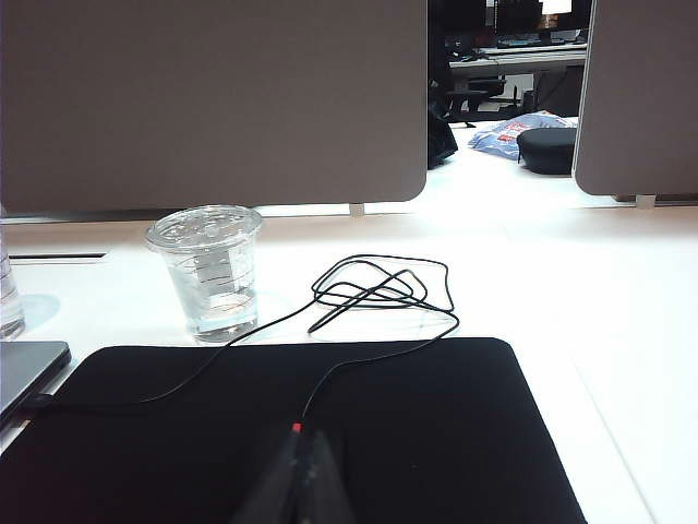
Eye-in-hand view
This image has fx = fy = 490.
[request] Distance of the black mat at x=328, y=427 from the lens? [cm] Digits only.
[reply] 33.2
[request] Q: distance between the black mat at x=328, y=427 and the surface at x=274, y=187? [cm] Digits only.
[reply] 45.0
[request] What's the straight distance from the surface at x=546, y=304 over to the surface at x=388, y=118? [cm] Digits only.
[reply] 32.3
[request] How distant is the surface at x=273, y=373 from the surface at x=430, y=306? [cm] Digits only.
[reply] 16.9
